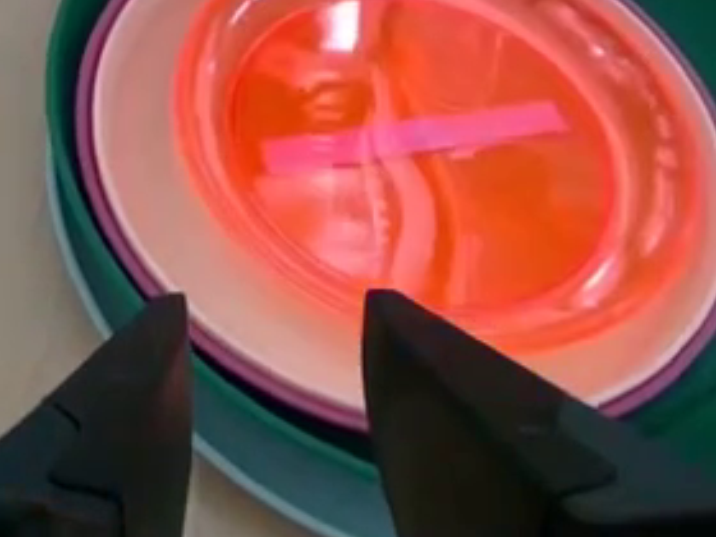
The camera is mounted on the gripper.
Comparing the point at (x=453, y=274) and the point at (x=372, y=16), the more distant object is the point at (x=372, y=16).
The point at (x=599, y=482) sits 7 cm from the camera.
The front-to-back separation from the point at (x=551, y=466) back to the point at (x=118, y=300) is 14 cm.
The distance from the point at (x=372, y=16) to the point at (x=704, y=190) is 11 cm.
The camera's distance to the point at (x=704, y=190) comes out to 26 cm.
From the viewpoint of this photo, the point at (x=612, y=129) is 27 cm away.
